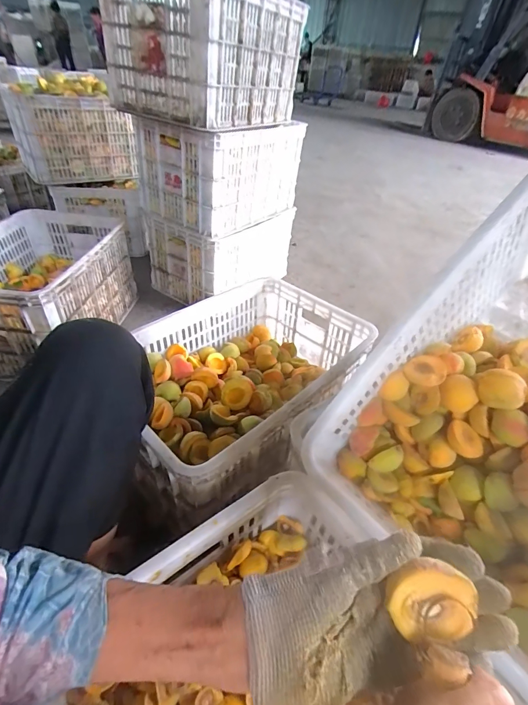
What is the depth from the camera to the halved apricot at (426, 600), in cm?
23.3
